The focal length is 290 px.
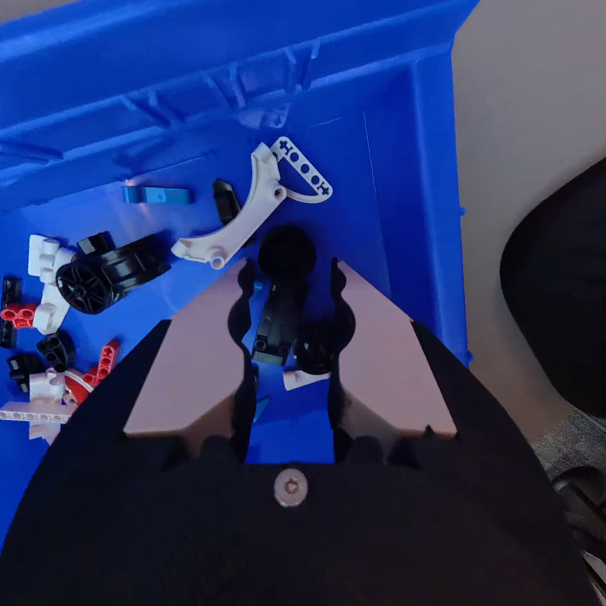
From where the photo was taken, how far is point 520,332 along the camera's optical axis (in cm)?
21.1

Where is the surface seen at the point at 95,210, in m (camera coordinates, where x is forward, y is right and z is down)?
(0.152, -0.113, -0.051)

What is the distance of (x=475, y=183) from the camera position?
0.169m

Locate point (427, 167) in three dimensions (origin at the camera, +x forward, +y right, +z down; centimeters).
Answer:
(11.6, 5.0, -5.5)

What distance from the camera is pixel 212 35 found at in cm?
6.1

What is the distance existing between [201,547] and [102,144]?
4.85 inches

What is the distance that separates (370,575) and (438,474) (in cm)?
2.3

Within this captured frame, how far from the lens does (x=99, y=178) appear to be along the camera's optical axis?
0.439 feet

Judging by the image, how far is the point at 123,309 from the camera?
0.574 ft

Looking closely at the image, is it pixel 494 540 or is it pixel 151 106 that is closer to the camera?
pixel 494 540

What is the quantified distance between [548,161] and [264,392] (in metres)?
0.225

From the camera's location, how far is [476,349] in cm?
21.4

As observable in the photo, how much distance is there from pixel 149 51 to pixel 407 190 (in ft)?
0.353

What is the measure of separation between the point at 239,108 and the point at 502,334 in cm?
21.7

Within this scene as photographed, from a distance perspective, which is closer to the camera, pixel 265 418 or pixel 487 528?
pixel 487 528

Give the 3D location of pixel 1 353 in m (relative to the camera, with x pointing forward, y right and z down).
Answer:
(0.178, -0.191, 0.031)

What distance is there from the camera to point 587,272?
0.177 meters

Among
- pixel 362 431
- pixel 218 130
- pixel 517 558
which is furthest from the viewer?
pixel 218 130

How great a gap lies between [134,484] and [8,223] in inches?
6.98

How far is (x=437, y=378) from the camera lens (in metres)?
0.077

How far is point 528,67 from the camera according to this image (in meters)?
0.149

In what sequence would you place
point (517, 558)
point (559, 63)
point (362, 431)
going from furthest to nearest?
1. point (559, 63)
2. point (362, 431)
3. point (517, 558)

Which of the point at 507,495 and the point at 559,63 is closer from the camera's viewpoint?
the point at 507,495
